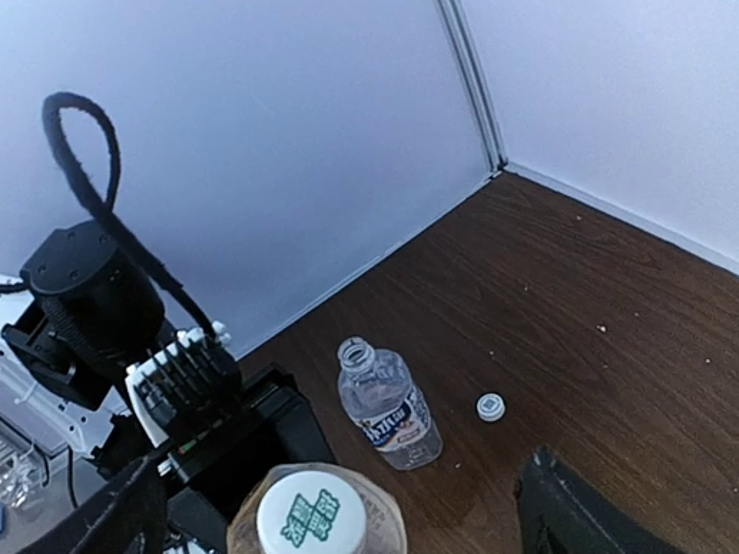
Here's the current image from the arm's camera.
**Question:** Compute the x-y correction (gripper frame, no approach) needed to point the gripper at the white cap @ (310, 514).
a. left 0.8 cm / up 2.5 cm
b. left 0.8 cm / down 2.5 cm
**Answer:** b

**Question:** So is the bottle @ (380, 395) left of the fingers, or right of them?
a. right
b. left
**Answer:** a

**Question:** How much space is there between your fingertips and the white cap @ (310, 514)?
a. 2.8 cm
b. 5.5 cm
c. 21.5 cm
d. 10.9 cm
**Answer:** a

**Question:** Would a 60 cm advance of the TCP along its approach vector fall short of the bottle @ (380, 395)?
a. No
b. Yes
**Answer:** a

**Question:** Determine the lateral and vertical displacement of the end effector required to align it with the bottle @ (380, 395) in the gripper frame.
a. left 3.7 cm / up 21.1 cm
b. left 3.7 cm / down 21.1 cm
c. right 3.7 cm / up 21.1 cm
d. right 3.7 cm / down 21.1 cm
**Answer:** d

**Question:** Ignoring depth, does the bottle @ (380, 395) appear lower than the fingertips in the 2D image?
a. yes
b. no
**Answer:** b

